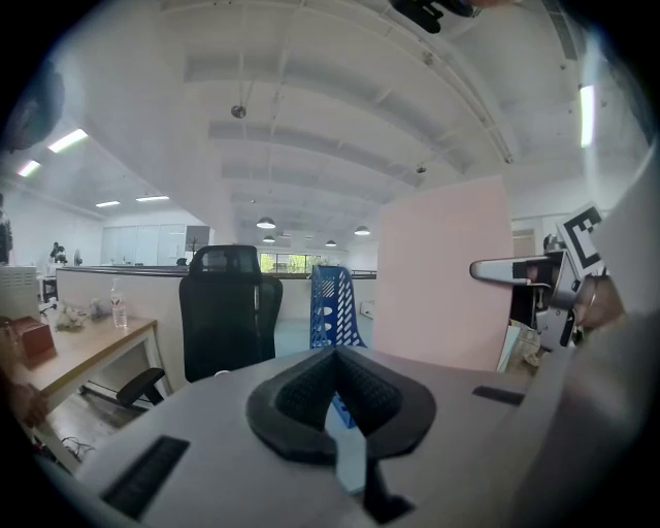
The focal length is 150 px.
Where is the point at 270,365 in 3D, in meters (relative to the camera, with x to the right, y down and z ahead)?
(-0.036, 0.058, 0.079)

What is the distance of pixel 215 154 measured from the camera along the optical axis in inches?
103.13

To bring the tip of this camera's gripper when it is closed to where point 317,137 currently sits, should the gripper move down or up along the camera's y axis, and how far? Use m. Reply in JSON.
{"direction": "up", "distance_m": 2.718}

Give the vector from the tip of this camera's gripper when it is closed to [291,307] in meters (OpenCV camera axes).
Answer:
(-0.239, 0.180, 0.739)

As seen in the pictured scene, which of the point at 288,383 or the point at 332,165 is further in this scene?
the point at 332,165

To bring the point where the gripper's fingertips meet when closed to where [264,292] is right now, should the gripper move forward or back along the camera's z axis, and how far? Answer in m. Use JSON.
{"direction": "forward", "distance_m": 0.562}

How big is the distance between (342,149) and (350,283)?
12.173 ft

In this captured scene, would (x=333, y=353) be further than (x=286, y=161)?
No

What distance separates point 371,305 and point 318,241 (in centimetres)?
579.0

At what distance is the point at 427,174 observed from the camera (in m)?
3.315

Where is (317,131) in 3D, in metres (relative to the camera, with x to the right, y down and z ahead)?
(-0.299, -2.682, 2.516)

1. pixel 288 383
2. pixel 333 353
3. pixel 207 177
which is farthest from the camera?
pixel 207 177

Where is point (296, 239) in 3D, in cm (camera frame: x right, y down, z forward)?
(-146.2, -109.8, 623.8)

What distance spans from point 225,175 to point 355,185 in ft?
11.962

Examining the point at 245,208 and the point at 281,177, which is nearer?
the point at 281,177

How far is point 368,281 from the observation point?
1054mm

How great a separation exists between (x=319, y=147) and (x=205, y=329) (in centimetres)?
374.7

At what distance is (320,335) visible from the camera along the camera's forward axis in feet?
1.184

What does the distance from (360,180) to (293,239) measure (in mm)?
3495

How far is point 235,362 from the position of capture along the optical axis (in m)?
0.591

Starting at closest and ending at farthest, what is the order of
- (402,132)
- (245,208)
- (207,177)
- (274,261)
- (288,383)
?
(288,383)
(402,132)
(207,177)
(245,208)
(274,261)

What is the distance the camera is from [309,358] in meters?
0.091

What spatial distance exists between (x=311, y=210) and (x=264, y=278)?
5051mm

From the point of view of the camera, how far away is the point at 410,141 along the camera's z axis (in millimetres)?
2449

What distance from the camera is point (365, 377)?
0.247 ft

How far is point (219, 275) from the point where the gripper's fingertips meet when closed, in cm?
74.2

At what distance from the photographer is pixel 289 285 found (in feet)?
2.766
